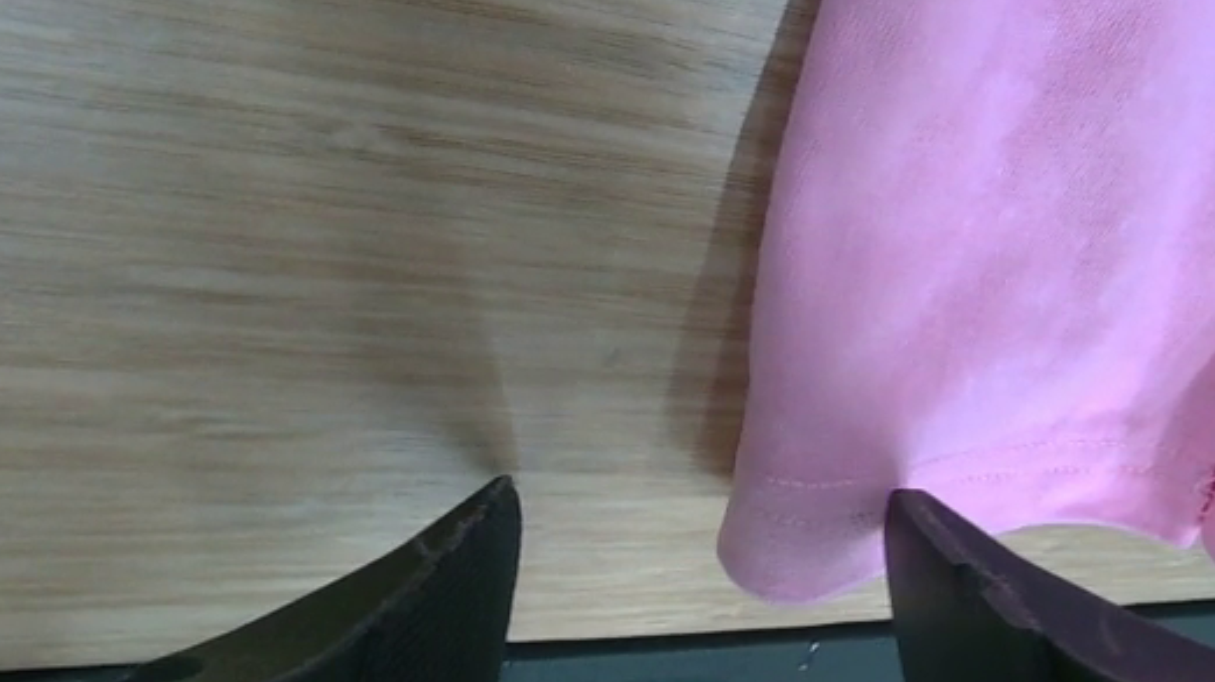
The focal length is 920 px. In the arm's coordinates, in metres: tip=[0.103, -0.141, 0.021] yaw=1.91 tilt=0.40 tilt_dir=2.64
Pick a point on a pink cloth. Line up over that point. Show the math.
Pink cloth: pixel (1116, 245)
Going straight down, the gripper lands at: (684, 458)
Offset right in the picture ≈ 0.071 m
Offset up in the picture ≈ 0.035 m
Picture right, in the arm's axes = (cos(yaw), sin(yaw)) = (cos(1.91), sin(1.91)) = (-0.333, 0.943)
Picture up, in the arm's axes = (-sin(yaw), cos(yaw)) = (-0.943, -0.333)
Move = offset right · picture right + offset up · picture up = 0.071 · (-0.333, 0.943) + 0.035 · (-0.943, -0.333) = (-0.057, 0.055) m
Target = tip + move = (0.103, -0.141) + (-0.057, 0.055) = (0.046, -0.086) m
Length of the move = √((-0.057)² + 0.055²) = 0.079 m
Already lined up (within 0.02 m)? 0.079 ≥ 0.02, so no
